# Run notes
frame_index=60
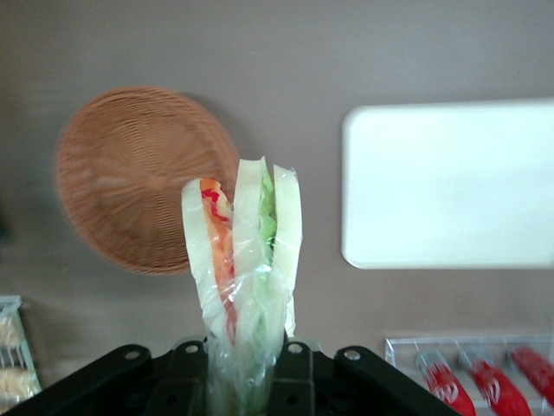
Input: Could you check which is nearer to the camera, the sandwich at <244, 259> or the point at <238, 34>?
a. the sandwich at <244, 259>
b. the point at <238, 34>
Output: a
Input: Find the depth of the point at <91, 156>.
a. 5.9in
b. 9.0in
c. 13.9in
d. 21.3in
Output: d
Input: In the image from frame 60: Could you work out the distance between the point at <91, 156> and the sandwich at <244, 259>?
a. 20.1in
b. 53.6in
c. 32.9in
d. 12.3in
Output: a
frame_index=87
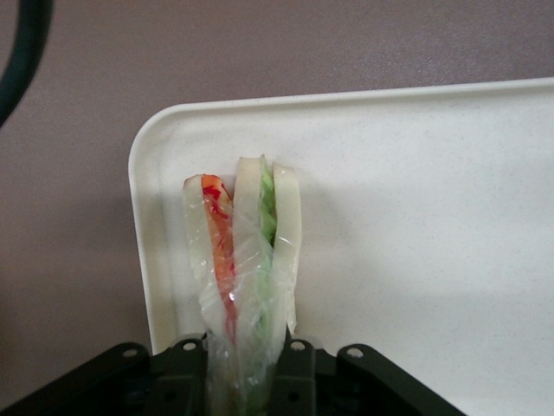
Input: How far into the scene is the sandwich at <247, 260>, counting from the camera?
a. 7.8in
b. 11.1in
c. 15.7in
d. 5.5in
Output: d
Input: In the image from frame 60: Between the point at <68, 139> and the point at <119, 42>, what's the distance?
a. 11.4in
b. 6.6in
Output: b
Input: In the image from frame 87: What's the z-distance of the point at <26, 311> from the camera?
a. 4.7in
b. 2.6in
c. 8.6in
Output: c
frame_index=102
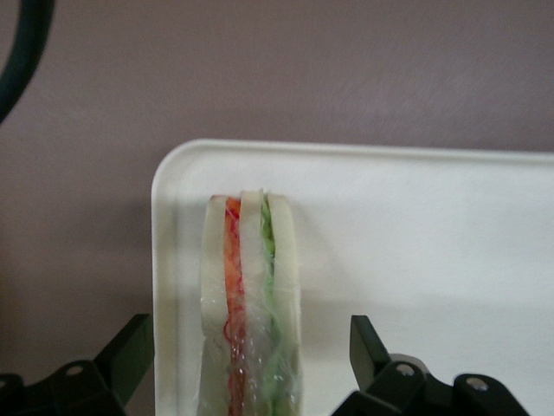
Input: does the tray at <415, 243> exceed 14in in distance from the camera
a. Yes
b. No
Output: b
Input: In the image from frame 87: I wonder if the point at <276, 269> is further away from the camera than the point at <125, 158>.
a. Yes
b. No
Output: b
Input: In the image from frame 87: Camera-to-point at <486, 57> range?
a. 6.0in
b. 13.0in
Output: a
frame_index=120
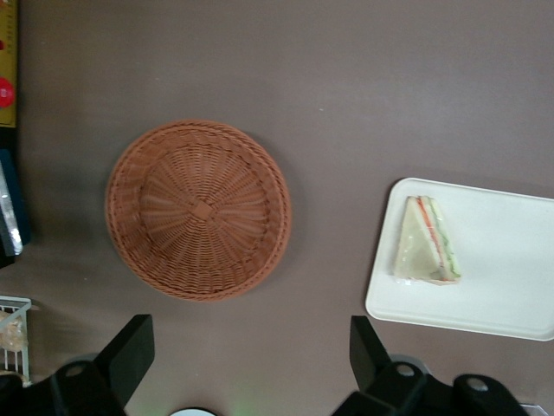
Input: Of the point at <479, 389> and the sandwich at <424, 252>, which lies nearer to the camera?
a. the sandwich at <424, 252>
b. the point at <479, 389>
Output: b
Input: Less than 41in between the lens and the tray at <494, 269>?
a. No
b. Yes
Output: b
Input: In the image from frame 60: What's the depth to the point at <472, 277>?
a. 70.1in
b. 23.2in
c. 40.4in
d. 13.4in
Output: b
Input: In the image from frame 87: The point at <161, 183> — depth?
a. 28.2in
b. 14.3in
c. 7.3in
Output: c
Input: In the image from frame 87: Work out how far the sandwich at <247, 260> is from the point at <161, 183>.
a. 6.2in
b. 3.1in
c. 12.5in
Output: b
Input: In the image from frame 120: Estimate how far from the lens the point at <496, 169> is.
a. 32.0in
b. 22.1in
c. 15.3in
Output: b
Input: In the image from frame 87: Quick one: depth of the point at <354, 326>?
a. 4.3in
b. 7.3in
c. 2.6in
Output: b
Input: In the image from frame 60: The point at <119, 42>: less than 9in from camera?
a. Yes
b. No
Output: b
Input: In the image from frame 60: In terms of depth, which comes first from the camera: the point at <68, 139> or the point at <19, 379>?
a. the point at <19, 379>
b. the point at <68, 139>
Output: b
